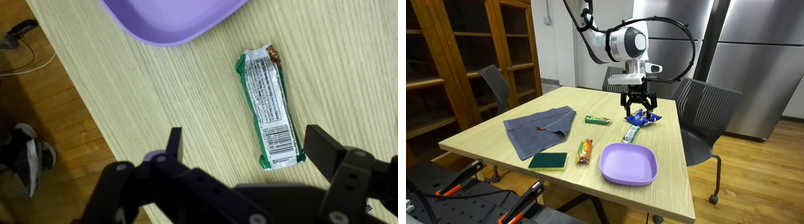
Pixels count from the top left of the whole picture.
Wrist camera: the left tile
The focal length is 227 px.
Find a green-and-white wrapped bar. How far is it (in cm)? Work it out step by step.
Pixel: (271, 108)
Endpoints: (253, 49), (284, 167)
Size in pixels = sqrt((284 - 253)^2 + (167 - 49)^2) = 122 px
Real size ≈ 13.1 cm
Depth = focal length * real size / size in pixels = 227 * 13.1 / 122 = 24.4 cm
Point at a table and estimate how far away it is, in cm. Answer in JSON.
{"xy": [192, 99], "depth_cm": 26.7}
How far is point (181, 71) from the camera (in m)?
0.259
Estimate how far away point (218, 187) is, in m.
0.084
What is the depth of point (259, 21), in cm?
22.9
